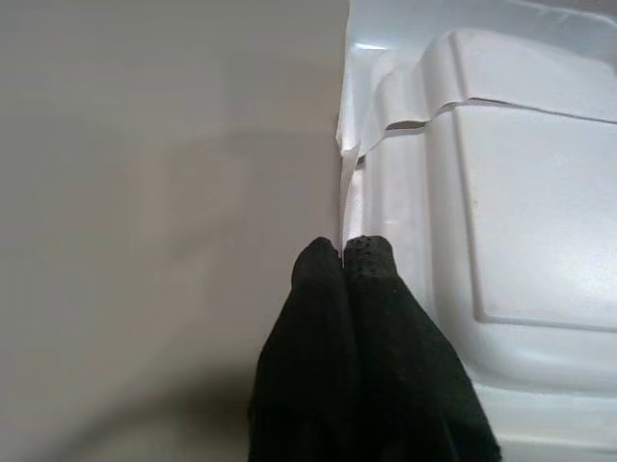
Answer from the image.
What's the camera's distance to the surface at [196, 324] in m?
0.121 m
Let me know the depth of the surface at [470, 270]. (in m)
0.088 m
quick check: the surface at [527, 389] or the surface at [241, 244] closer to cam?
The surface at [527, 389]
Could you estimate how far the surface at [167, 288] is from the camera in m?
0.129 m
The surface at [419, 243]: less than 0.045 m from camera? True or false?
False
How long would a straight line from the surface at [196, 324] to the surface at [470, 270] be in m?
0.082 m
